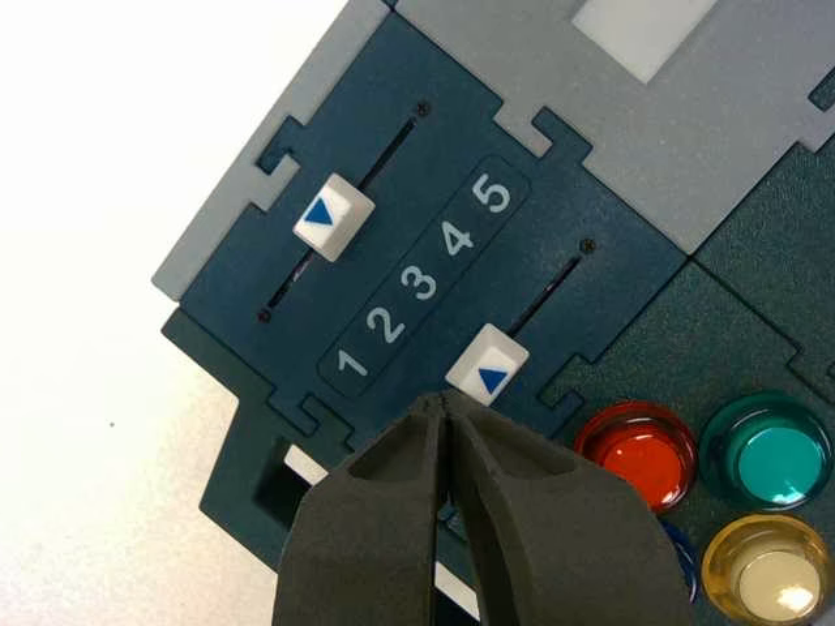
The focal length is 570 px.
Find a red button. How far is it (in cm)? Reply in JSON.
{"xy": [636, 440], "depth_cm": 14.9}
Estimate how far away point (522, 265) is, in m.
0.15
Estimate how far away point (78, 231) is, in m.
0.26
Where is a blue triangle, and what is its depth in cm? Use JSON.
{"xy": [493, 377], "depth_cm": 14.3}
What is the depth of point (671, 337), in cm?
15.1
